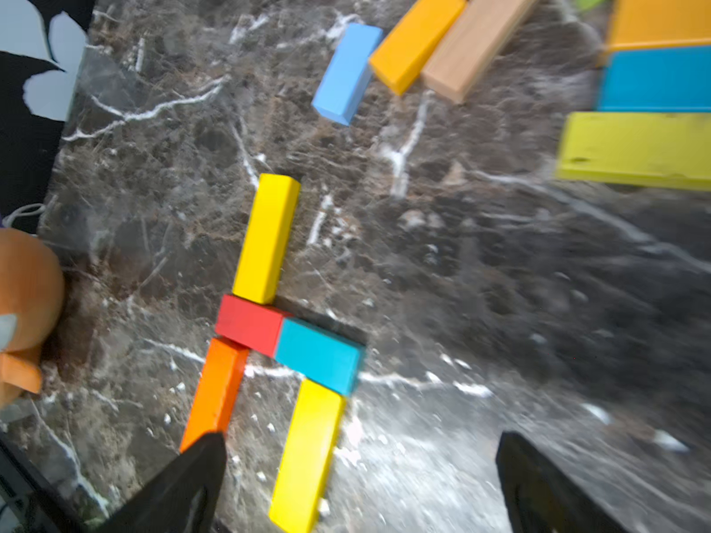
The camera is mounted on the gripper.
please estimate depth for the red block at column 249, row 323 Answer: Approximately 222 millimetres
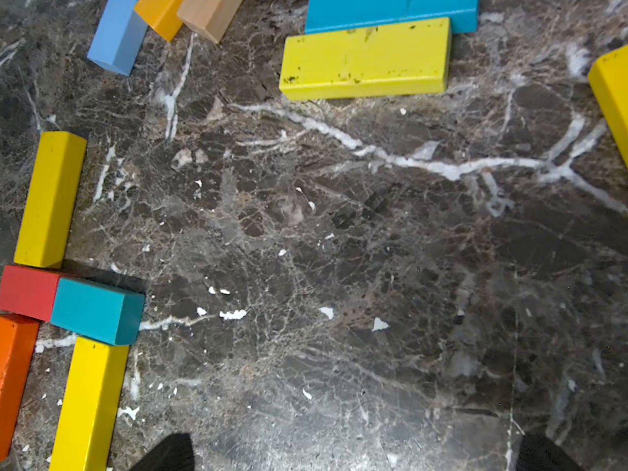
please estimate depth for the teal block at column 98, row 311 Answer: Approximately 217 millimetres
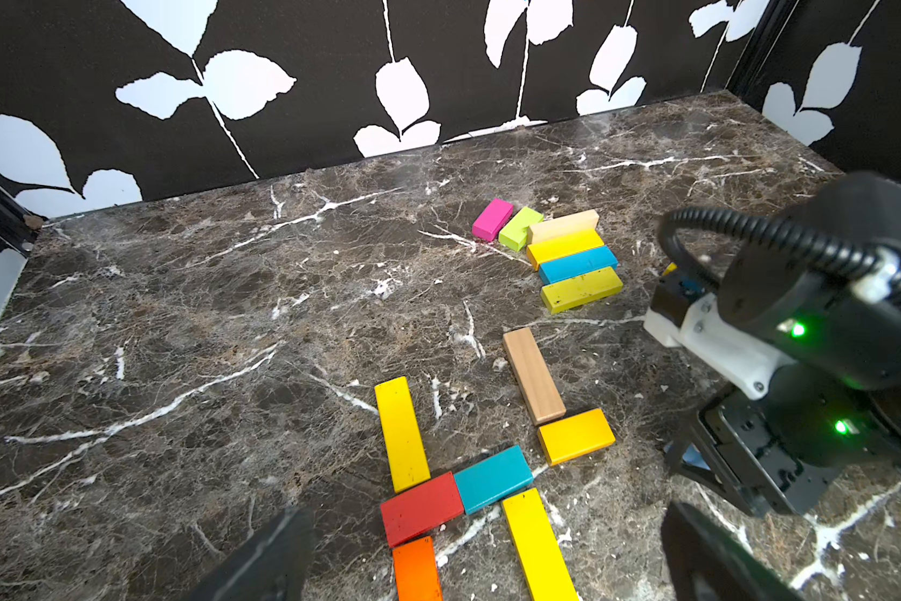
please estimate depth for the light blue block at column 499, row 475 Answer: Approximately 292 millimetres
